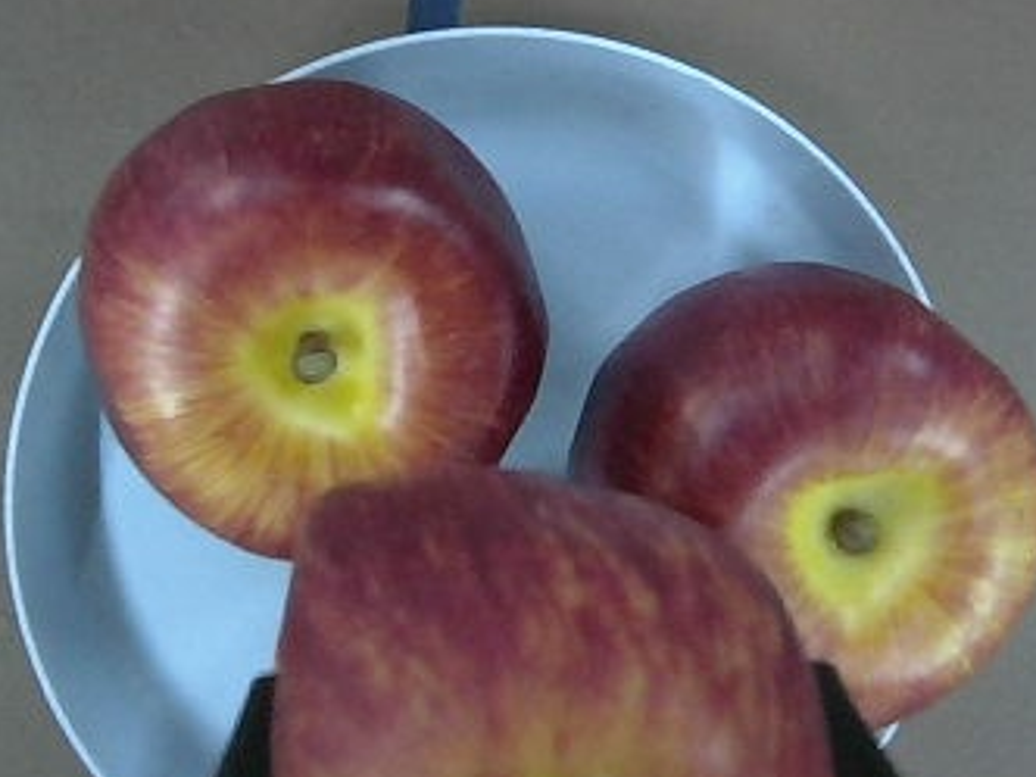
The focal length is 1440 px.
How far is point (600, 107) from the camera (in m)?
0.27
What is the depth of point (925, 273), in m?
0.29
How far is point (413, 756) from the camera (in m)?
0.11
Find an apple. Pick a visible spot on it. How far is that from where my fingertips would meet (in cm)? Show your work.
Where the fingertips would meet: pixel (541, 757), depth ≈ 16.0 cm
Apple: pixel (787, 404), depth ≈ 22.5 cm
Ahead = object depth − fingertip depth = 22.5 − 16.0 = 6.5 cm
Right of the fingertips ≈ 4.3 cm
Down from the fingertips ≈ -3.1 cm
Total distance = √(ahead² + right² + down²) = √(6.5² + 4.3² + (-3.1)²) = 8.4 cm
